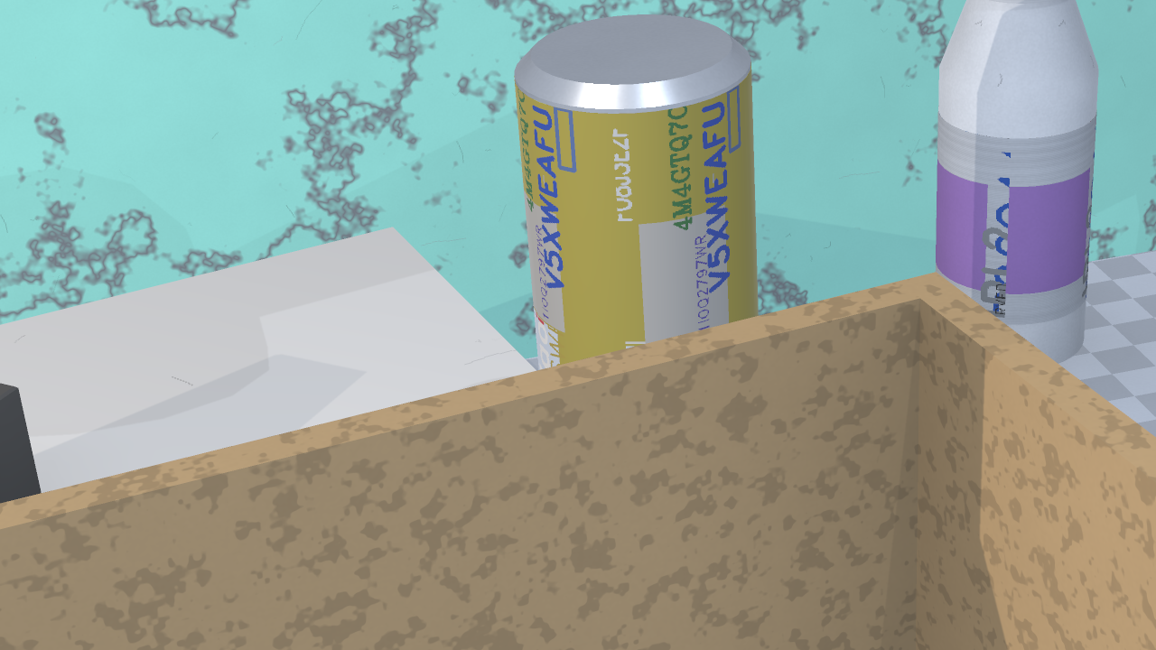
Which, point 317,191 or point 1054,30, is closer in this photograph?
point 1054,30

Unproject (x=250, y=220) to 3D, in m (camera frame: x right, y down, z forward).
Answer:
(-0.125, -0.040, 0.786)

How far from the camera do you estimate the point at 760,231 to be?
841 mm

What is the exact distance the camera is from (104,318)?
2.156 feet

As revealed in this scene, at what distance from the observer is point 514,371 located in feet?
1.994

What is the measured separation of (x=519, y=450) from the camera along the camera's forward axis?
250mm

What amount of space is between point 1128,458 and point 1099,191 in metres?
0.669

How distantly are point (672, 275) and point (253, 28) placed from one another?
344mm

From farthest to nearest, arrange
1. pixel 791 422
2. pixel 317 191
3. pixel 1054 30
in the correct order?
pixel 317 191 → pixel 1054 30 → pixel 791 422

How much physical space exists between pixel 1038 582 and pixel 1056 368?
0.089ft

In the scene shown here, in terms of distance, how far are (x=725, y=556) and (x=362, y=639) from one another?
0.162 ft

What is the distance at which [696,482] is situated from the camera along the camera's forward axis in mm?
262

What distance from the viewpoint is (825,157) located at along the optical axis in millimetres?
833

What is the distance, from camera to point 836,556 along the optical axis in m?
0.276

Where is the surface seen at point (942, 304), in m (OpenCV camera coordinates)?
(0.046, -0.003, 0.261)

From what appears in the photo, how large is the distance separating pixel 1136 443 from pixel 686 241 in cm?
22.9

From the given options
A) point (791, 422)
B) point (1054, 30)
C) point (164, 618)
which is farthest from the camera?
point (1054, 30)

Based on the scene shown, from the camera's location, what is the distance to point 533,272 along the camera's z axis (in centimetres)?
47.6

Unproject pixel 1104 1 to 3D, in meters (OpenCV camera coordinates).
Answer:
(0.213, -0.131, 0.832)

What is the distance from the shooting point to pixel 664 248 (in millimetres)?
452

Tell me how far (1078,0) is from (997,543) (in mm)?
611

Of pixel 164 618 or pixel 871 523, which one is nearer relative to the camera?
pixel 164 618

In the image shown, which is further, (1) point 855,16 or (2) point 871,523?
(1) point 855,16
